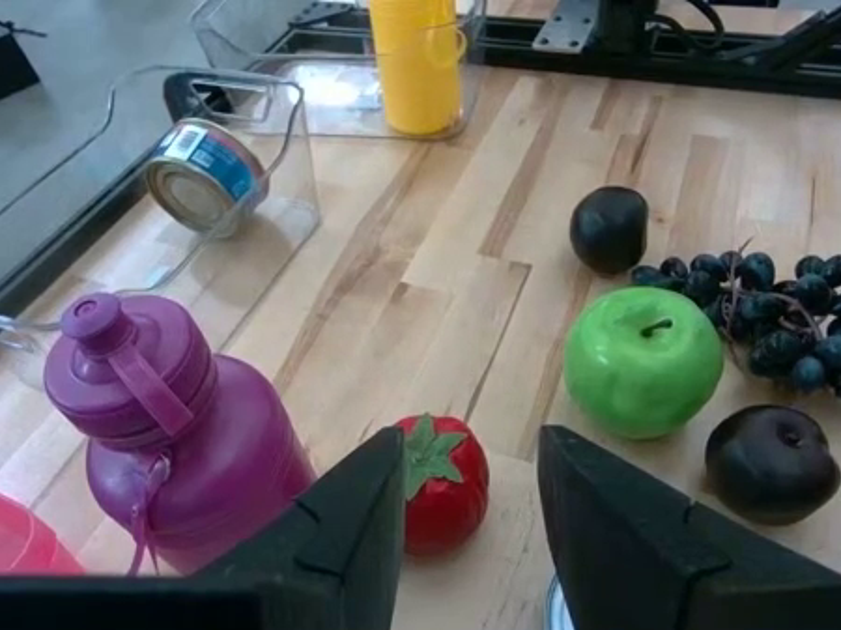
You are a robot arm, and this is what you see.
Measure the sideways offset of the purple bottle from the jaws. Left 3.2 inches
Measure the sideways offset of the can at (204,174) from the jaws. Left 6.5 inches
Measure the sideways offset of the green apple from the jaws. Right 4.0 inches
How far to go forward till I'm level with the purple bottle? About 3.0 inches
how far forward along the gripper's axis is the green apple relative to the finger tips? About 7.3 inches
